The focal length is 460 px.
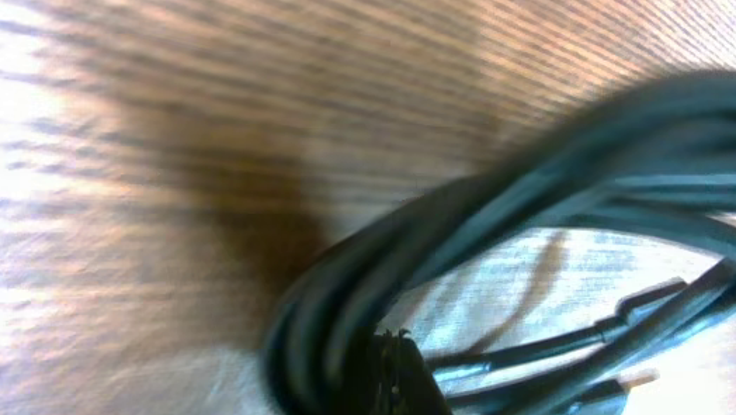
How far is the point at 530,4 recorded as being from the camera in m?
0.10

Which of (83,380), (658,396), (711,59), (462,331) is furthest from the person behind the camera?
(658,396)

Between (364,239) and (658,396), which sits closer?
(364,239)

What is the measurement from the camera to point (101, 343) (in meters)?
0.08

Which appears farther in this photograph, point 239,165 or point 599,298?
point 599,298

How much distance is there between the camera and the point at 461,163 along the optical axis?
106 mm

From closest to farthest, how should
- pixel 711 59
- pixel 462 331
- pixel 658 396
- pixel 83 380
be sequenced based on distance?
1. pixel 83 380
2. pixel 462 331
3. pixel 711 59
4. pixel 658 396

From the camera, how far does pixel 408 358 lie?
0.264ft

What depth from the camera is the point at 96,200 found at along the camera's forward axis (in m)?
0.07

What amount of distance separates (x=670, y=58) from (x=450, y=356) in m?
0.12

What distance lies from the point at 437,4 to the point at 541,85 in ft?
0.13

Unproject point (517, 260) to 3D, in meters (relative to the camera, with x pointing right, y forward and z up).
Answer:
(0.043, 0.128, -0.015)

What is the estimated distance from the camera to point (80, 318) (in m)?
0.07

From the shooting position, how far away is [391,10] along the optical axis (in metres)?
0.08

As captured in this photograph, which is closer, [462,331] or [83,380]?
[83,380]

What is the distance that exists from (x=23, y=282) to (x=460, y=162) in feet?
0.27

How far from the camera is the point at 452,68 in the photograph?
0.313 feet

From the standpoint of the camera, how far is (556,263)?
0.14m

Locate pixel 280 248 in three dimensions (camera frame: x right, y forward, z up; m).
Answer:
(-0.017, 0.089, -0.008)

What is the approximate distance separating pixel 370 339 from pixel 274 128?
4.5 centimetres

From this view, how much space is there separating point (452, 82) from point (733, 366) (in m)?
0.33

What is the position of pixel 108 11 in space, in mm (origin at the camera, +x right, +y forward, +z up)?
(-36, 63, 27)

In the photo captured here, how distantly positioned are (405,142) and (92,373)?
0.230ft
